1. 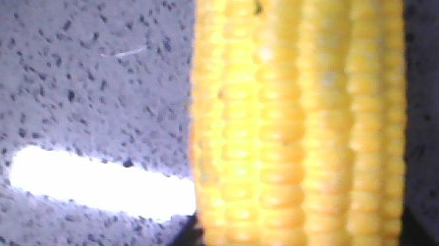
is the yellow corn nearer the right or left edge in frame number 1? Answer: right
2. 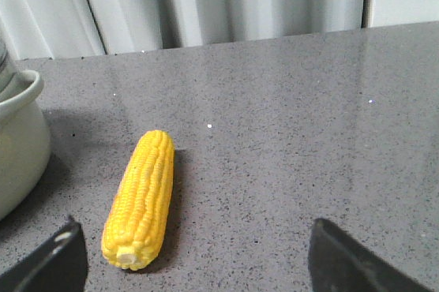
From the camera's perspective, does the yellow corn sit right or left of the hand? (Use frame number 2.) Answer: left
